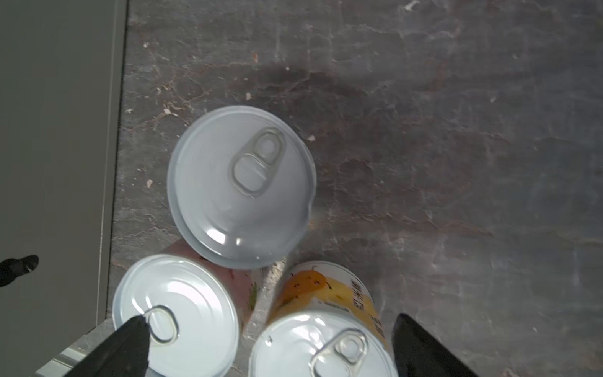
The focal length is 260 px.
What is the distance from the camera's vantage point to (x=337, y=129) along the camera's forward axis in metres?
0.18

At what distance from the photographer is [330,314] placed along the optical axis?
0.425 ft

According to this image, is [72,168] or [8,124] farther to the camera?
[72,168]

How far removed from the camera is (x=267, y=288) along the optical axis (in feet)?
0.63

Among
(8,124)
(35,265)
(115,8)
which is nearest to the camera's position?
(8,124)

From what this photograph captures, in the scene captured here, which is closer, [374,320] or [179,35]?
[374,320]

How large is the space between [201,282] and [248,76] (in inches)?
5.08

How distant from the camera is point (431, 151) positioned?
0.571 ft

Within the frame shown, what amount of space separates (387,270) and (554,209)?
102 millimetres

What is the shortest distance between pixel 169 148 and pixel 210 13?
0.310 feet

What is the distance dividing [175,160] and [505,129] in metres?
0.19

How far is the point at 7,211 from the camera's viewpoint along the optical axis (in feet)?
0.40

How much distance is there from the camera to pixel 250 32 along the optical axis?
0.17 metres

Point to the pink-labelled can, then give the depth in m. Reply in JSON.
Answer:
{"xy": [176, 322], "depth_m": 0.134}

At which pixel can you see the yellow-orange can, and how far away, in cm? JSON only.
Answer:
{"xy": [323, 364], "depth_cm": 13.0}

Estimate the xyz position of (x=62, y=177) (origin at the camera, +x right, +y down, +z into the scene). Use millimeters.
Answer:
(-154, -7, 148)

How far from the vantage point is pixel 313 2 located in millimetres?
168

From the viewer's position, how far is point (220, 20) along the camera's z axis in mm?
173

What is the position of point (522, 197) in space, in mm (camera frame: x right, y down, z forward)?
(132, 5, 174)
